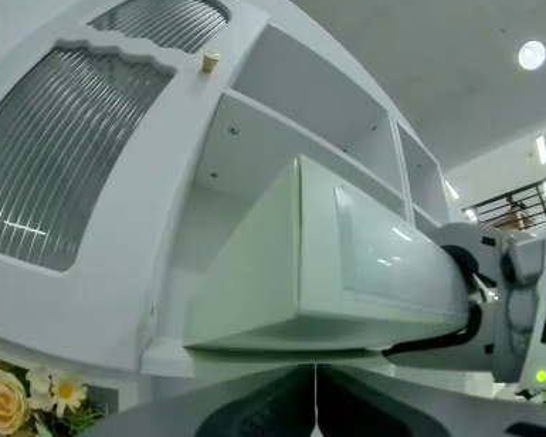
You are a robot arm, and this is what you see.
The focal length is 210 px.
The spot at pixel column 182, row 126 has a depth from the camera of 8 inches.
In camera coordinates, the spot at pixel column 396, row 92 has a depth of 126 inches.
A straight line from the spot at pixel column 382, row 382 to the spot at pixel column 172, row 389 would be 16 inches long.
Of the spot at pixel column 382, row 382 and the spot at pixel column 151, row 148, the lower depth value goes to the spot at pixel column 382, row 382.
Straight-line distance, the spot at pixel column 284, row 159 to the spot at pixel column 417, row 80: 163 inches.
Between the spot at pixel column 284, row 159 and the spot at pixel column 417, row 80, the one lying at greater depth is the spot at pixel column 417, row 80.
